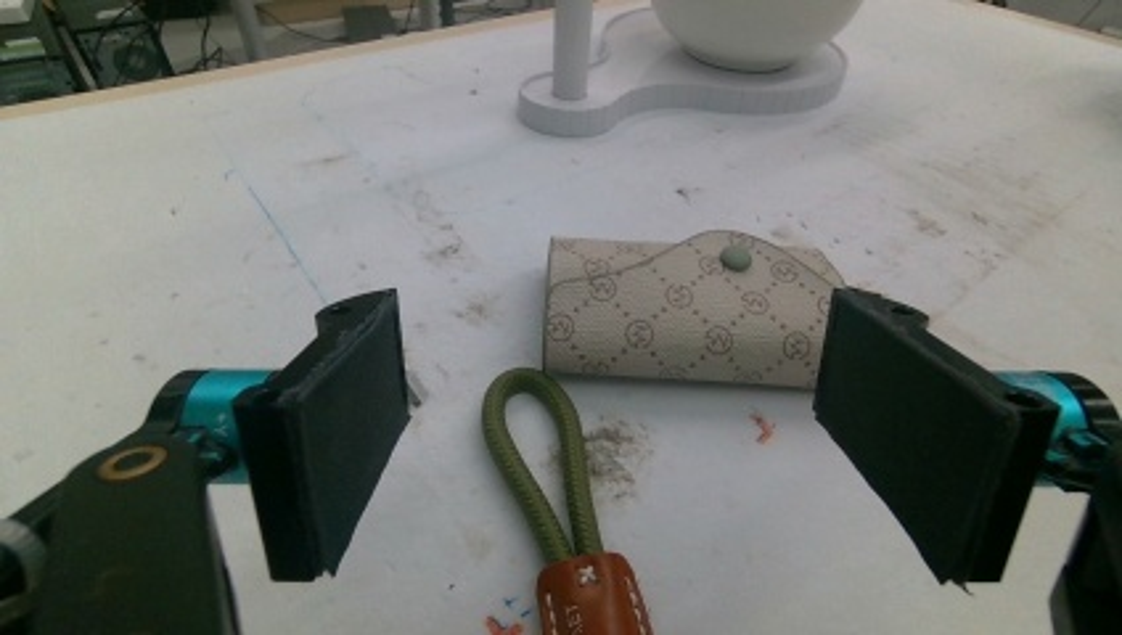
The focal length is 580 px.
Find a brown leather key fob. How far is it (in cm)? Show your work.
Location: (591, 599)
Endpoints: (538, 593), (639, 593)
Size in pixels = 639 - 538 = 101 px
True size: about 2.4 cm
Depth = focal length * true size / size in pixels = 580 * 2.4 / 101 = 13.8 cm
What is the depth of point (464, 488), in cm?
16.3
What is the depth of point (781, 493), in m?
0.17
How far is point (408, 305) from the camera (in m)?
0.22
